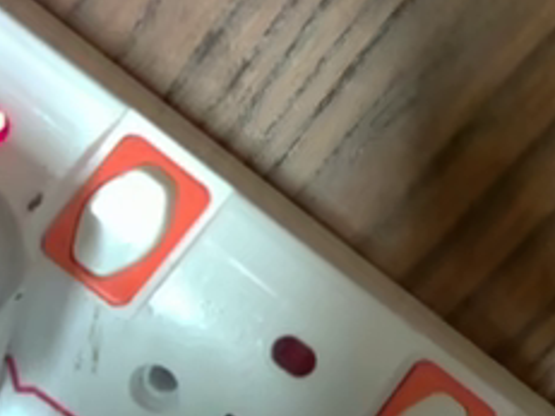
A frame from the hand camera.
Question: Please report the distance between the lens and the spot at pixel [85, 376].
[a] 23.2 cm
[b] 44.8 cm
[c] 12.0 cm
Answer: c

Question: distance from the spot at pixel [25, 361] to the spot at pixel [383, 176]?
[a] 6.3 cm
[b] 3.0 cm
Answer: a

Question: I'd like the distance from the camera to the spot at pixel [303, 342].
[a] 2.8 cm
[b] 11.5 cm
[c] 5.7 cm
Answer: b

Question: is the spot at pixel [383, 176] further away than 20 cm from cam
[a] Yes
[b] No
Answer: b

